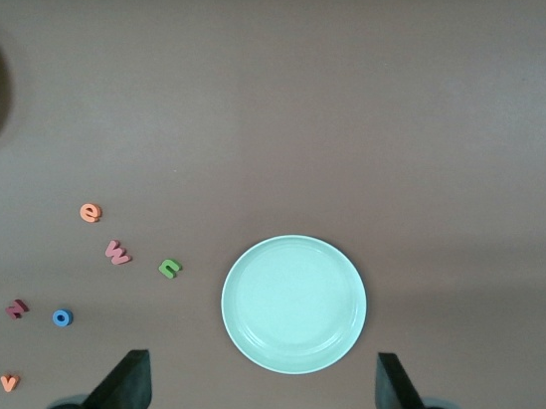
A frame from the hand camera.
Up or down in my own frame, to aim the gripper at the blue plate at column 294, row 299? Down.
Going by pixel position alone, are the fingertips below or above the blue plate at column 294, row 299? Below.
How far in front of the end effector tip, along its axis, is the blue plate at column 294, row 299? Around 14.7 in.
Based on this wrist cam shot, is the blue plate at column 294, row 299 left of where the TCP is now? No.
